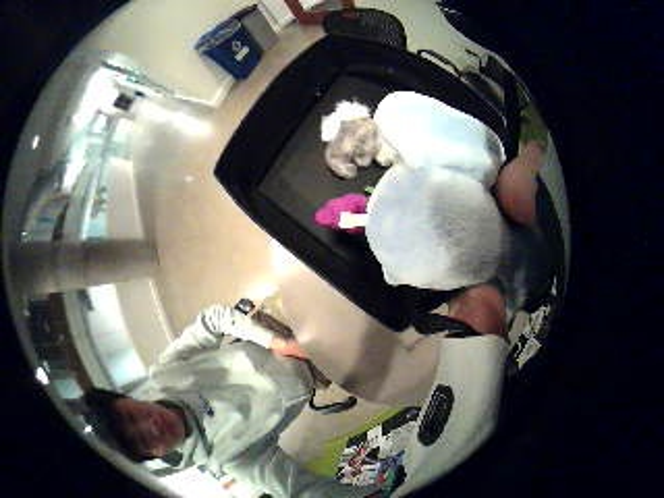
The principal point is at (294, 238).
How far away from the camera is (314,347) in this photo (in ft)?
1.10

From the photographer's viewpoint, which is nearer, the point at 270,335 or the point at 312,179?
the point at 312,179

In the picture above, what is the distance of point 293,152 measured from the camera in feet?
1.07

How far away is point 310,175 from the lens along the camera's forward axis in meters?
0.31

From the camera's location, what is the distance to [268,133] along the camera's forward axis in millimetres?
282

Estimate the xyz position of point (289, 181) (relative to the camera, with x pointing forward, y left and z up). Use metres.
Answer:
(0.330, 0.010, 0.120)

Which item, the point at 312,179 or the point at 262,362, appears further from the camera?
the point at 262,362

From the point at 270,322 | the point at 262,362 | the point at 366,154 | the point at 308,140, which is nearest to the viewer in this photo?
the point at 366,154

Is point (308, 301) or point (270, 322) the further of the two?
point (270, 322)

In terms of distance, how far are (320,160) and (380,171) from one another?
119mm

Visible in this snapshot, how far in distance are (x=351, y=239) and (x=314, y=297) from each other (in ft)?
0.48

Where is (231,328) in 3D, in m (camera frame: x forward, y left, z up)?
(0.485, 0.217, -0.314)

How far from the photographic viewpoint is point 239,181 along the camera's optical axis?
30.7cm

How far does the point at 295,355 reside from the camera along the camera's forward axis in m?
0.53

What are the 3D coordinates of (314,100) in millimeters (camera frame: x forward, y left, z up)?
(293, -45, 314)

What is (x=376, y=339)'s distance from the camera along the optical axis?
28.1cm

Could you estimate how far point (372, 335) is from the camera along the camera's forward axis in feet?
0.93

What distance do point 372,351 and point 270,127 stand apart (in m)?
0.52

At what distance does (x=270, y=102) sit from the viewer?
23.5cm

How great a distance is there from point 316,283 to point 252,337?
34.9 centimetres

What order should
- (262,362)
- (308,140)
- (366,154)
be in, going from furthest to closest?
(262,362) > (308,140) > (366,154)

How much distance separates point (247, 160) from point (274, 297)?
554 millimetres

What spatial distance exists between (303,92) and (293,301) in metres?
0.46
